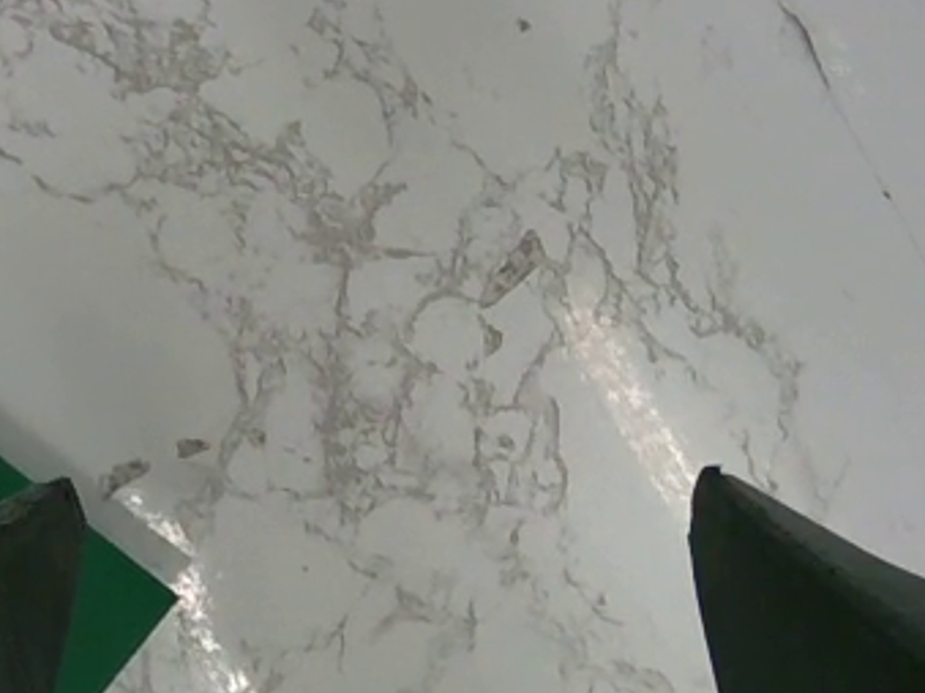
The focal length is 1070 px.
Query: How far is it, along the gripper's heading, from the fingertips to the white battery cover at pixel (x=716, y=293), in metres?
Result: I don't see any white battery cover in this image.
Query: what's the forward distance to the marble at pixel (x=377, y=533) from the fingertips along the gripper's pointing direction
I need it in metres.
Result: The fingertips would draw level with the marble at pixel (x=377, y=533) after a forward move of 0.082m.
